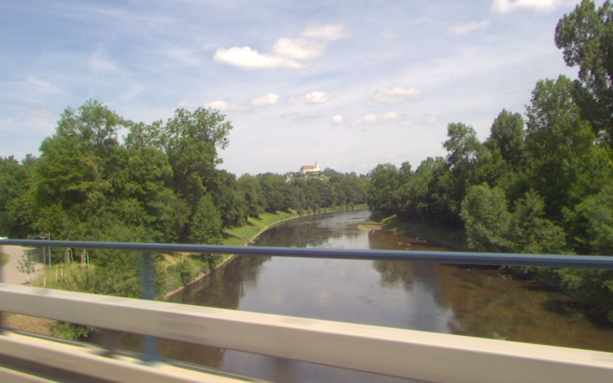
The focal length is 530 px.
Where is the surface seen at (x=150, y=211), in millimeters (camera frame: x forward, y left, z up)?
(73810, 21713, -2679)

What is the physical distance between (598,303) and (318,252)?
2232 inches

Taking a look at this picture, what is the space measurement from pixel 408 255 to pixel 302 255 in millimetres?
718

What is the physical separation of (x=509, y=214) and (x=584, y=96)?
18.0 metres

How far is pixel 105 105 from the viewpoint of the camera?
7373cm

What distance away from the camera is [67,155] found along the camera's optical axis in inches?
2664

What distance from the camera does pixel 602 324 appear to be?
50.1 meters

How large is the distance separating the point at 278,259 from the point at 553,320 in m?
62.9

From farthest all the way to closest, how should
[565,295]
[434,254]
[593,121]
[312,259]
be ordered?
[593,121] > [565,295] > [312,259] > [434,254]

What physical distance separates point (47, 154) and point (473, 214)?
59.5 metres

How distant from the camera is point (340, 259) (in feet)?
11.1

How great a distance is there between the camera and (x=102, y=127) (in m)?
71.6

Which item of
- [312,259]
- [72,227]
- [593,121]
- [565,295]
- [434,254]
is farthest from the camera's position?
[593,121]

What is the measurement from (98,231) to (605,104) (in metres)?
65.9

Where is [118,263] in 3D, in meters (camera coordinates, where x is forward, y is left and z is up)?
(51.09, 18.18, -6.64)

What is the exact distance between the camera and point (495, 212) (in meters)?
76.1

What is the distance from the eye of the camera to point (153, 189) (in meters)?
72.7

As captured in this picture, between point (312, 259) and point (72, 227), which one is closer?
point (312, 259)

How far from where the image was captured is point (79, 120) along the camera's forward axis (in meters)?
73.0

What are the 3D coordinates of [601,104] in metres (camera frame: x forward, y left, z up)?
(65.46, -36.06, 10.15)

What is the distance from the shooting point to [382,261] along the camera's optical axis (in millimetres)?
3205

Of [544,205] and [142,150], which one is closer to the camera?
[544,205]

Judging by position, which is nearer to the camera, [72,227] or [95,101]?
[72,227]
